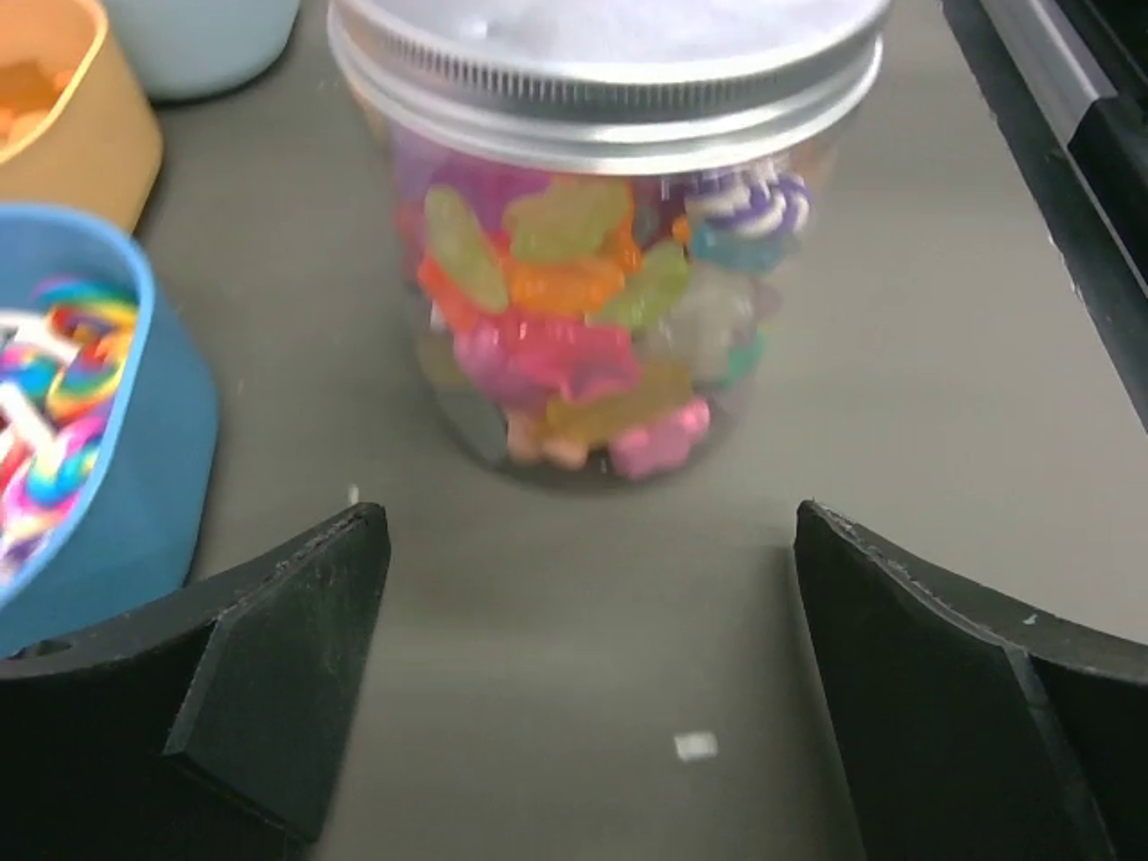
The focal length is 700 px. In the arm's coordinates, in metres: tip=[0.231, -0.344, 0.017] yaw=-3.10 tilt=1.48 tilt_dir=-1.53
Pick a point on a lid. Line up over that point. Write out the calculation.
Lid: pixel (587, 85)
Spot straight below the gripper: (587, 540)
Offset right in the image: about 0.000 m
Offset up in the image: about 0.016 m
Image right, in the arm's axes = (cos(yaw), sin(yaw)) = (cos(-3.10), sin(-3.10)) = (-0.999, -0.042)
Image up, in the arm's axes = (-sin(yaw), cos(yaw)) = (0.042, -0.999)
Move = offset right * image right + offset up * image up = 0.000 * (-0.999, -0.042) + 0.016 * (0.042, -0.999) = (0.001, -0.016) m
Goal = tip + move = (0.231, -0.344) + (0.001, -0.016) = (0.232, -0.360) m
Distance to move = sqrt(0.001^2 + (-0.016)^2) = 0.016 m
Lined up before moving (within 0.02 m)? 0.016 < 0.02, so yes
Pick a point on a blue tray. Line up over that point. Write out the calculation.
Blue tray: pixel (121, 551)
Spot straight below the gripper: (587, 540)
Offset right in the image: about -0.080 m
Offset up in the image: about -0.019 m
Image right, in the arm's axes = (cos(yaw), sin(yaw)) = (cos(-3.10), sin(-3.10)) = (-0.999, -0.042)
Image up, in the arm's axes = (-sin(yaw), cos(yaw)) = (0.042, -0.999)
Move = offset right * image right + offset up * image up = -0.080 * (-0.999, -0.042) + (-0.019) * (0.042, -0.999) = (0.079, 0.022) m
Goal = tip + move = (0.231, -0.344) + (0.079, 0.022) = (0.310, -0.322) m
Distance to move = sqrt(0.079^2 + 0.022^2) = 0.082 m
Lined up before moving (within 0.02 m)? 0.082 >= 0.02, so no
